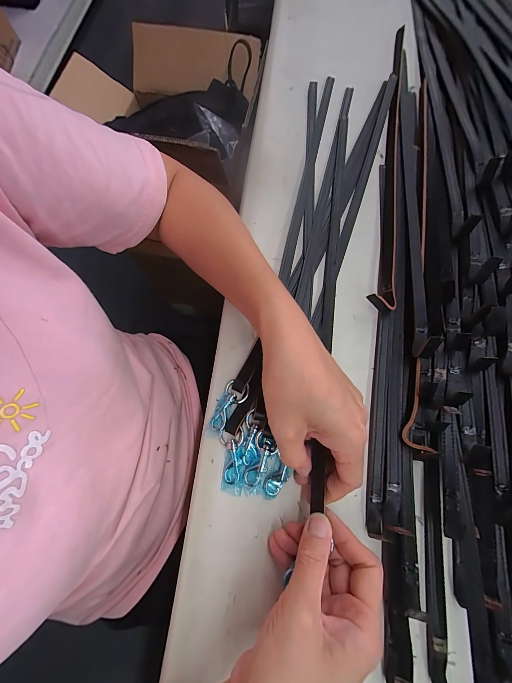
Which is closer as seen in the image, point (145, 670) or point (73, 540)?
point (73, 540)

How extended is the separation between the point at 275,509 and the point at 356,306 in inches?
8.17

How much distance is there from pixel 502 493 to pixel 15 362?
37.6 centimetres

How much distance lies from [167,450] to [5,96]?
31.3cm

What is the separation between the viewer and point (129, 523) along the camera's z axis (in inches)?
11.18

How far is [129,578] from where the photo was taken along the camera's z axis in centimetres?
31.7

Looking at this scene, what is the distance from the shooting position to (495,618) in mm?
212

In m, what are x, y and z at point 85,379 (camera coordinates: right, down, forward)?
(-0.131, 0.029, 0.217)

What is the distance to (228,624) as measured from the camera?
21.5 centimetres

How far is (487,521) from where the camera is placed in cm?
23.0

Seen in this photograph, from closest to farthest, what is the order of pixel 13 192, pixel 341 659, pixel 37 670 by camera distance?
1. pixel 341 659
2. pixel 13 192
3. pixel 37 670

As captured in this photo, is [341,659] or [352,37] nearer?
[341,659]

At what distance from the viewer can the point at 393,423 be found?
25.3 centimetres

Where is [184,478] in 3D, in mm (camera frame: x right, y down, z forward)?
(-91, 174, 357)

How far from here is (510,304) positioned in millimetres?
280

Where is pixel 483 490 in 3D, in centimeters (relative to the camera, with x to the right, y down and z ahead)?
(19.2, 12.6, 23.6)

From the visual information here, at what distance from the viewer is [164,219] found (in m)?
0.276

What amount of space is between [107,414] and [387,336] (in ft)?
0.882

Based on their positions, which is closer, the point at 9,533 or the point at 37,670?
the point at 9,533

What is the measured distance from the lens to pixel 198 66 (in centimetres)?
57.4

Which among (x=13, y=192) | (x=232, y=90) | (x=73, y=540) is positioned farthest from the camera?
(x=232, y=90)

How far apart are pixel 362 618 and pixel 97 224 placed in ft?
1.106

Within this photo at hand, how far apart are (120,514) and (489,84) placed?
66.3 centimetres
